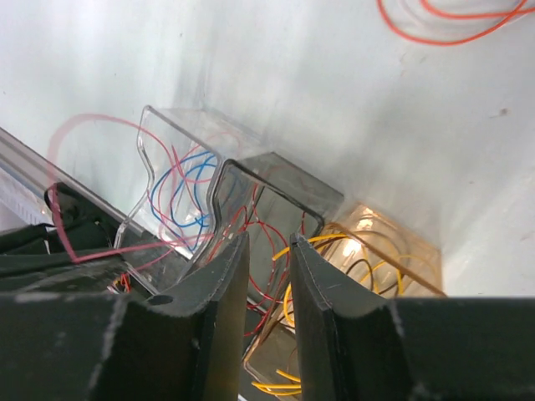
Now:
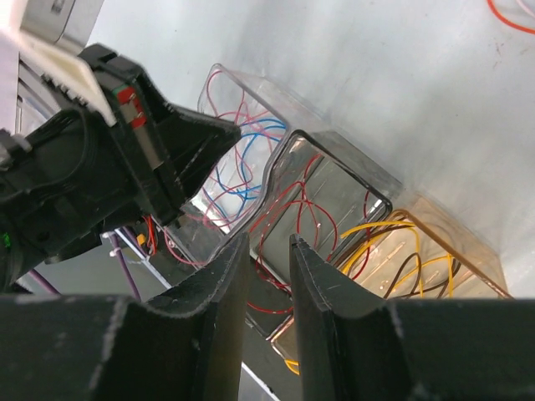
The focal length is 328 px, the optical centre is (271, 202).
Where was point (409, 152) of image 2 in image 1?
[343, 163]
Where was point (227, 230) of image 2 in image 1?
[190, 257]
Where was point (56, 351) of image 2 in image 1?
on the gripper
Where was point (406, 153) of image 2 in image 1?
[341, 164]
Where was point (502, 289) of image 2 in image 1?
[437, 288]
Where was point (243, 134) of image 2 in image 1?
[192, 167]
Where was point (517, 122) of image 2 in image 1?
[431, 123]
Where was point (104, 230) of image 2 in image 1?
hidden
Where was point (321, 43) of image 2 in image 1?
[247, 70]
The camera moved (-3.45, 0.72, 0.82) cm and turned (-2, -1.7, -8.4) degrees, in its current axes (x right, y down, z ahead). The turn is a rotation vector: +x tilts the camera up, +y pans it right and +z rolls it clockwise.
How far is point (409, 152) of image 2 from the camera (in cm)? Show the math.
Match in image 1: (343, 163)
Lens distortion: small
Corrected for the turn = (343, 163) rotated by (2, 1.7, 8.4) degrees = (359, 163)
Shift in x = 359 - 409 = -50 px
Pixels from centre = 359 - 271 = 88 px
Depth = (focal length * move right - pixels from centre * move ahead) / shift = (328 * (-3.45) - 88 * 0.82) / (-50) = (-1131.6 - 72.16) / (-50) = -1203.76 / (-50) = 24.1 cm
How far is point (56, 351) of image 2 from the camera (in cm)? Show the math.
Match in image 1: it moves with the camera, so can't triangulate
Depth ≈ 3.0 cm
